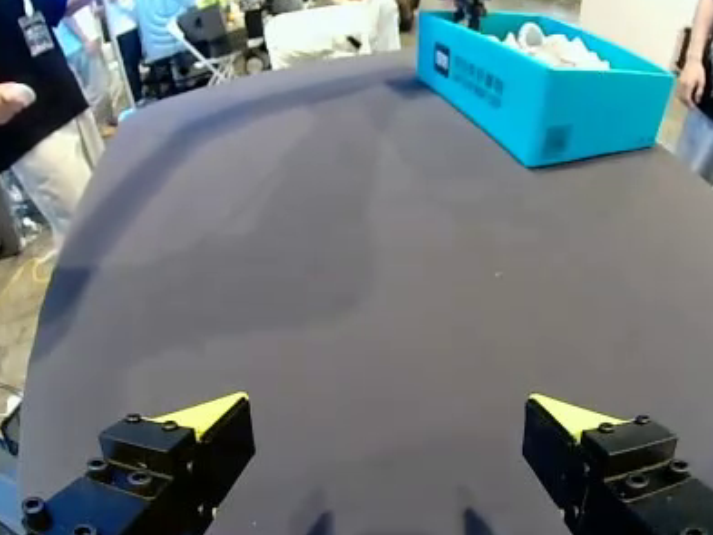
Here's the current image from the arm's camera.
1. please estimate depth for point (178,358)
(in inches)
11.8 inches
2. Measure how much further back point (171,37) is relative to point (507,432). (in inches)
84.1 inches
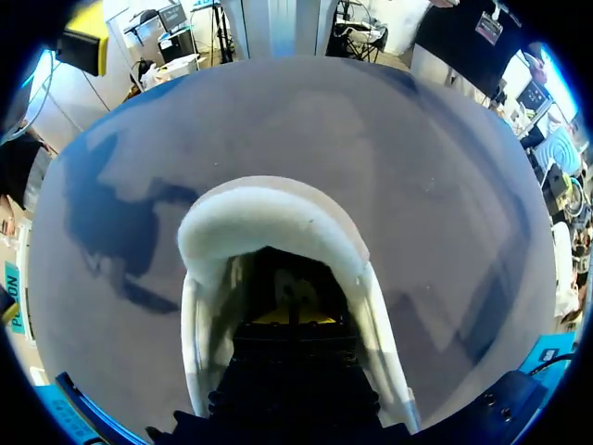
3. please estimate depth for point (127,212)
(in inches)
6.4 inches
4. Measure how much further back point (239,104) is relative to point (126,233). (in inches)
2.0 inches
